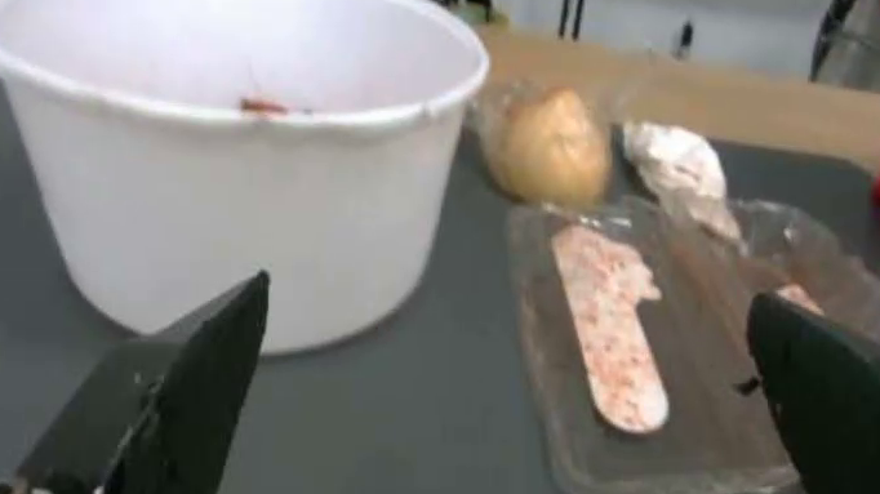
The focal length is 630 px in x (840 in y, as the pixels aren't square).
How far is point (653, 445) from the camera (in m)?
0.289
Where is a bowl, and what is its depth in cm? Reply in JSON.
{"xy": [226, 138], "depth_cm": 22.4}
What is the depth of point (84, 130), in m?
0.230
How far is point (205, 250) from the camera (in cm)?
25.2
